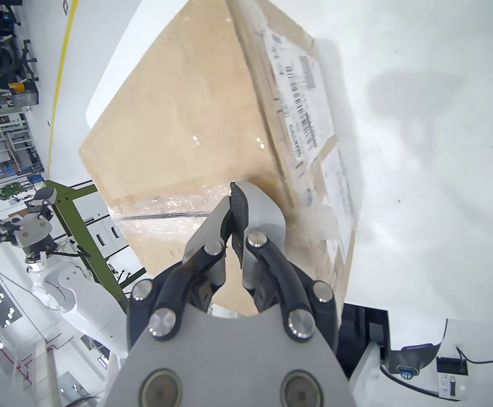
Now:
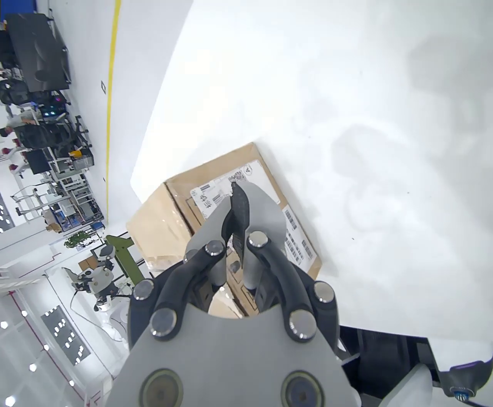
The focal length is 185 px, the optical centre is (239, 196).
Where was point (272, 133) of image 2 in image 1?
[343, 35]
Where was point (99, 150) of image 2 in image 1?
[47, 87]
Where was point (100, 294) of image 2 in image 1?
[31, 249]
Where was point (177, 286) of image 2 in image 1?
on the gripper
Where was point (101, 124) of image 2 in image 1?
[54, 53]
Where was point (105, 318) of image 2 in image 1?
[37, 281]
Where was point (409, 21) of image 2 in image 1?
out of view
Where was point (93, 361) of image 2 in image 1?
[25, 324]
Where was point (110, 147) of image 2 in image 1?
[61, 83]
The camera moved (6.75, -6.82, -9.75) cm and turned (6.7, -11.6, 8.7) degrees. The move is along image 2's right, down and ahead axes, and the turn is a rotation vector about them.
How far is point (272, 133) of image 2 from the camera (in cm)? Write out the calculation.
Match in image 1: (343, 35)
Lens distortion: too large to triangulate
Depth ≈ 26.3 cm
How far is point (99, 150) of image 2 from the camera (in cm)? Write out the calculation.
Match in image 1: (47, 87)
Lens distortion: too large to triangulate
Depth ≈ 328.1 cm
